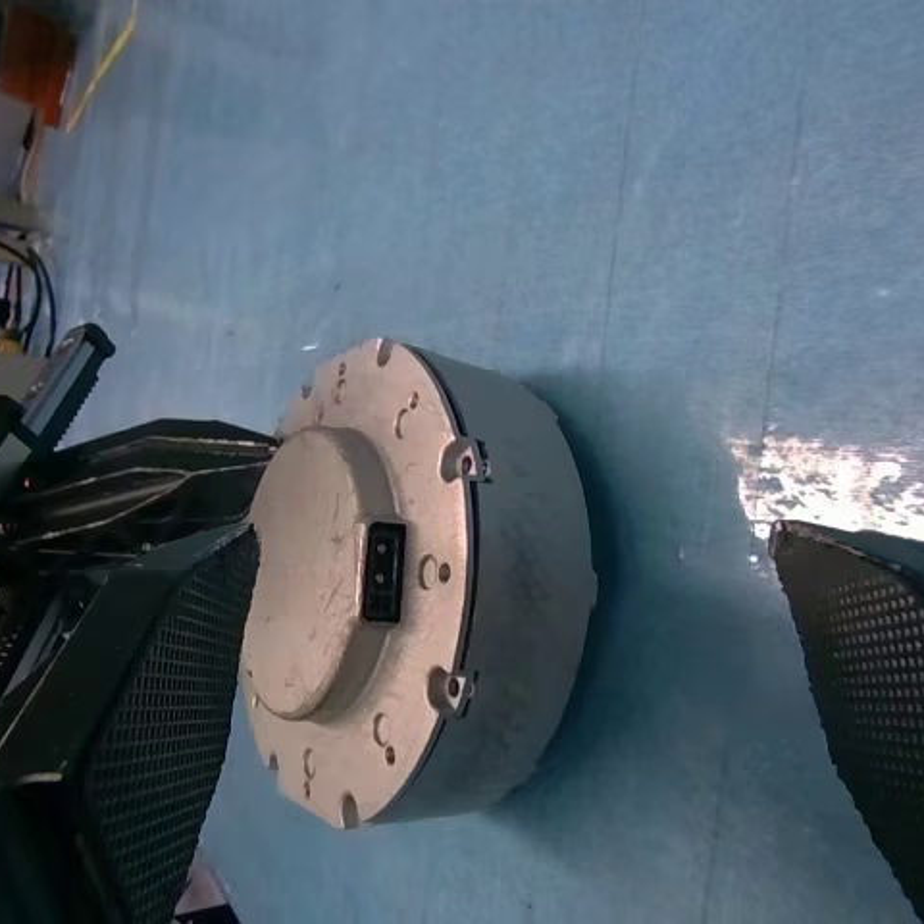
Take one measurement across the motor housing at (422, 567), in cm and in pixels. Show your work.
Actual size ≈ 8.4 cm
Edge pixels: (404, 821), (438, 357)
Apparent size = √((438 − 404)² + (821 − 357)²) = 465 px
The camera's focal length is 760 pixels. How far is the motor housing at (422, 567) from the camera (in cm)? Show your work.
Distance = focal length × actual size ÷ apparent size = 760 × 8.4 ÷ 465 = 13.7 cm
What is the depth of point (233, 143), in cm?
35.7
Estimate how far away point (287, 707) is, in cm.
14.5
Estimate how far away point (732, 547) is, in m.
0.123
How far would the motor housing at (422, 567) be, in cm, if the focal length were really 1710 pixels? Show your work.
Distance = focal length × actual size ÷ apparent size = 1710 × 8.4 ÷ 465 = 30.9 cm
